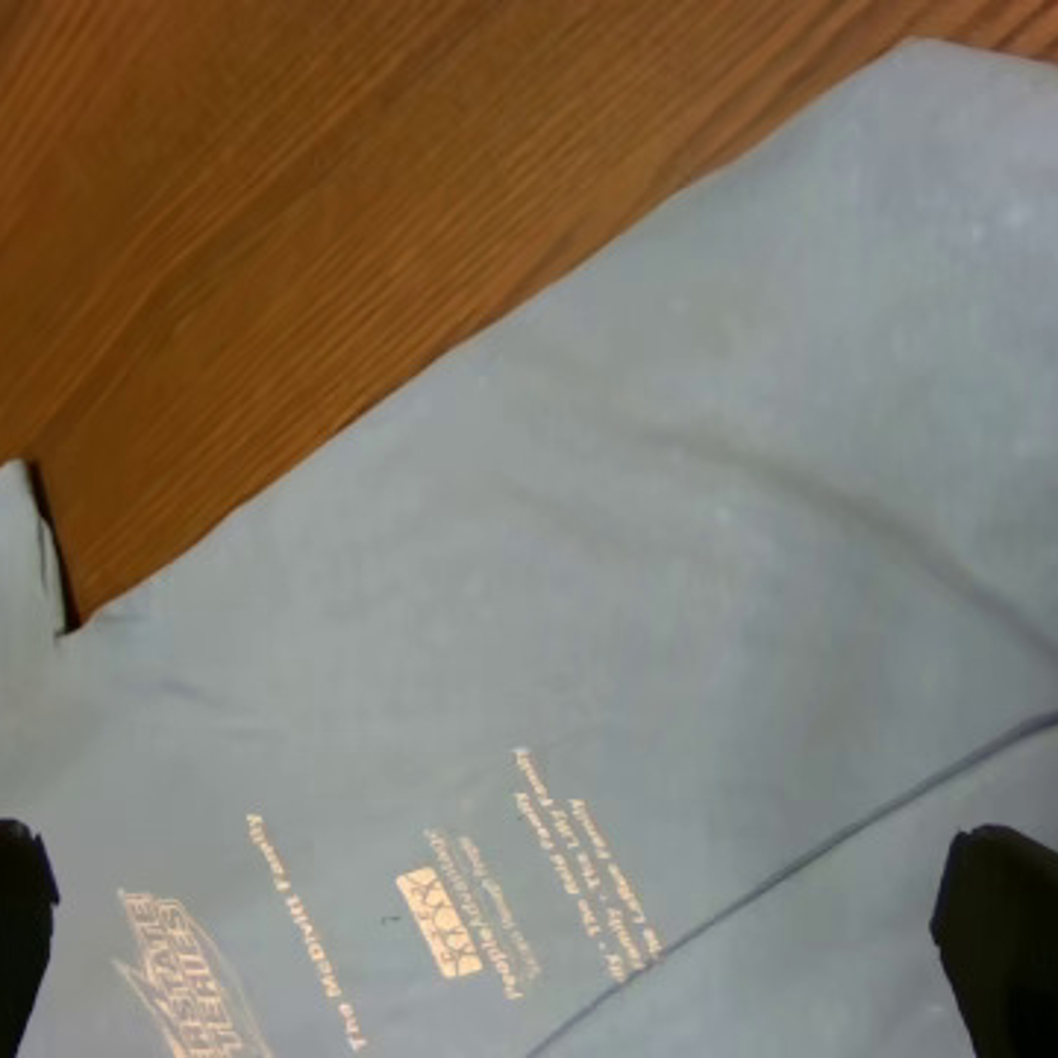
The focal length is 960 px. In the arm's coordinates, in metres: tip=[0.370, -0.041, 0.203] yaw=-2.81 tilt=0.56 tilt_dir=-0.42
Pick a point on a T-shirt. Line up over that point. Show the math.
T-shirt: pixel (877, 539)
Where the gripper would land: (792, 607)
Gap right in the image ≈ 0.023 m
Gap up in the image ≈ 0.021 m
Image right, in the arm's axes = (cos(yaw), sin(yaw)) = (cos(-2.81), sin(-2.81)) = (-0.946, -0.326)
Image up, in the arm's axes = (-sin(yaw), cos(yaw)) = (0.326, -0.946)
Move = gap right × image right + gap up × image up = 0.023 × (-0.946, -0.326) + 0.021 × (0.326, -0.946) = (-0.015, -0.027) m
New position = tip + move = (0.370, -0.041) + (-0.015, -0.027) = (0.355, -0.068) m
Distance to move = √((-0.015)² + (-0.027)²) = 0.031 m
Already lined up (within 0.02 m)? 0.031 ≥ 0.02, so no
